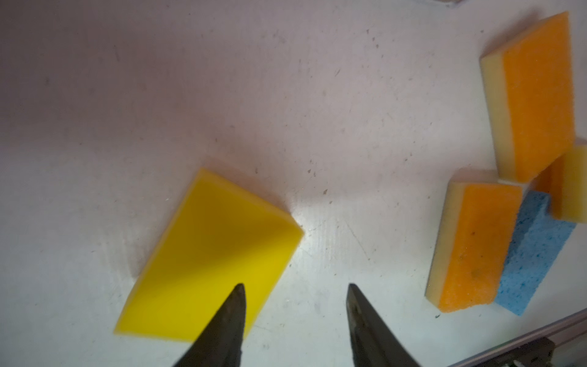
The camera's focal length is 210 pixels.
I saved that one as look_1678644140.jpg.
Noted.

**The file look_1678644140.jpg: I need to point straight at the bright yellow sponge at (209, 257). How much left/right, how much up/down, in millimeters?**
Left: 46 mm / up: 1 mm.

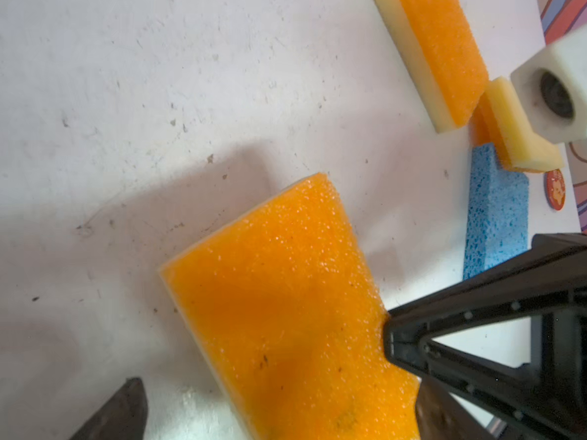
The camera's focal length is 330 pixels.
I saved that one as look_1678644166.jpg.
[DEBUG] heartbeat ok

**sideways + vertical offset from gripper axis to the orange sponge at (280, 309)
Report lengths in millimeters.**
Right: 1 mm / up: 10 mm.

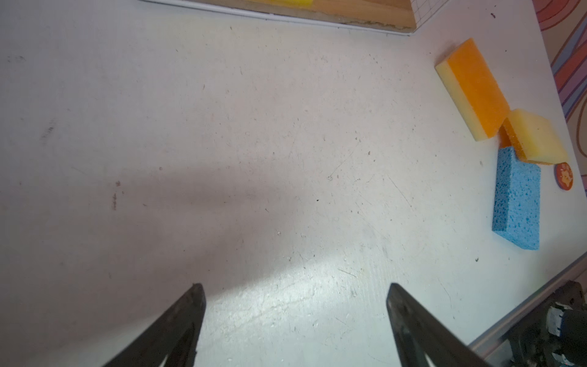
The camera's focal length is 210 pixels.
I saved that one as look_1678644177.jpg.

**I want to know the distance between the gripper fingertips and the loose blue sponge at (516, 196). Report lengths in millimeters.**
Roughly 355 mm.

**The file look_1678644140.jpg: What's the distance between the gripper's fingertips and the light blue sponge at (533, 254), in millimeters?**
Roughly 293 mm.

